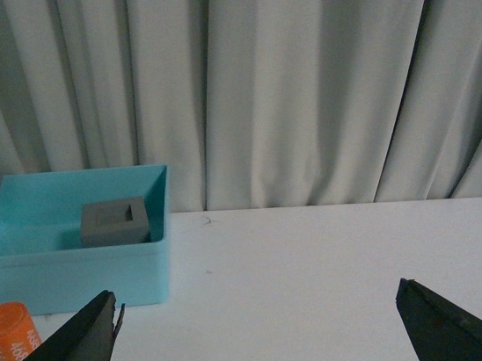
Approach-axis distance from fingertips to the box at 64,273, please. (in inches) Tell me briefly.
Close to 9.5 inches.
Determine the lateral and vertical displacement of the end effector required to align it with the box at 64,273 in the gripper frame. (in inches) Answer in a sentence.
It's 7.2 inches to the left and 7.6 inches down in the gripper's frame.
